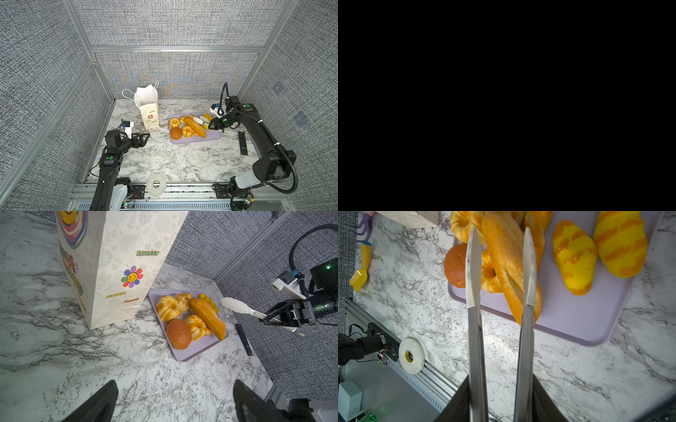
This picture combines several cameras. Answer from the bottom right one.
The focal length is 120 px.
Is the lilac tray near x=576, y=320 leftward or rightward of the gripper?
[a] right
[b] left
[a]
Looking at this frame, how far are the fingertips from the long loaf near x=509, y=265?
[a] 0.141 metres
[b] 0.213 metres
[a]
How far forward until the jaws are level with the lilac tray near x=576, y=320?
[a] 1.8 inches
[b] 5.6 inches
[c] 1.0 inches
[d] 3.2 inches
[b]
